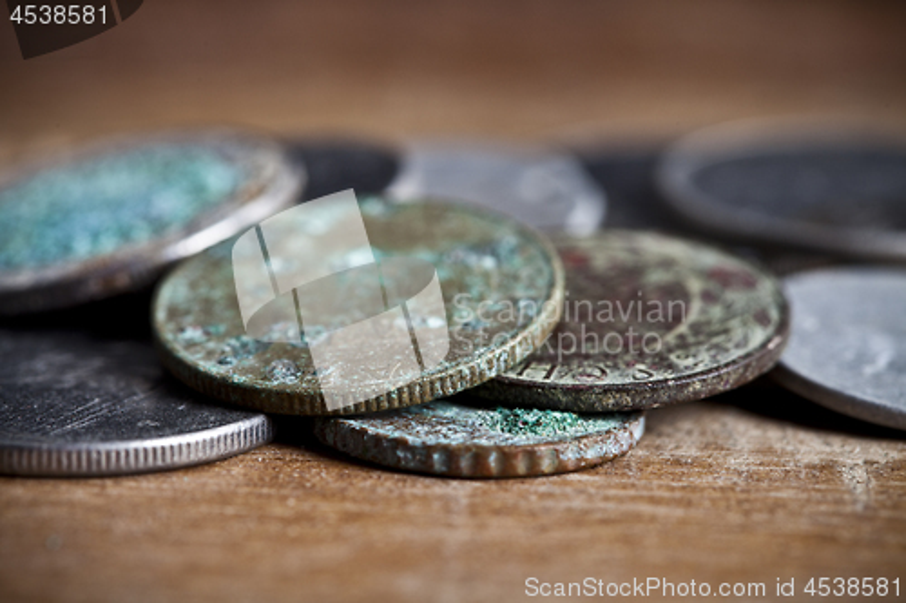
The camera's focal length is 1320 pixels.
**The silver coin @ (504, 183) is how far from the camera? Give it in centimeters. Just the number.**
10.8

